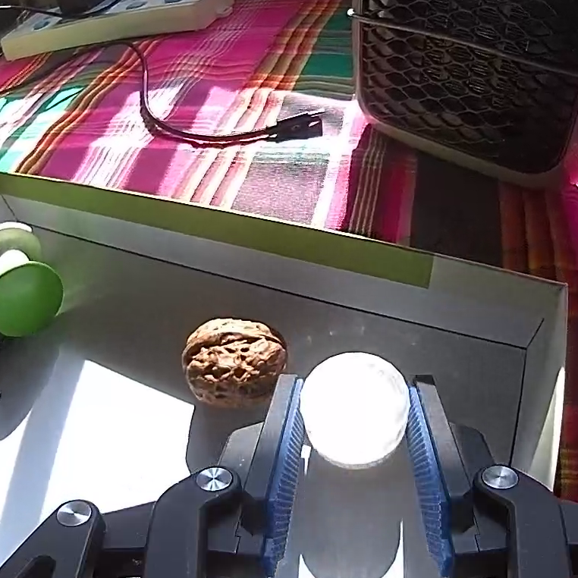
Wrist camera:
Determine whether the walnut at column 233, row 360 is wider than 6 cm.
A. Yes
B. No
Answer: B.
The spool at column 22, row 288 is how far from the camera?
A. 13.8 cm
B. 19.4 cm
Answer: A.
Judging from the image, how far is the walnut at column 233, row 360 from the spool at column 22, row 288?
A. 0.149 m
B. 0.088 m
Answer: B.
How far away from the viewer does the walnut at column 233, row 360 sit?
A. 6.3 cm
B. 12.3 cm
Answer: B.
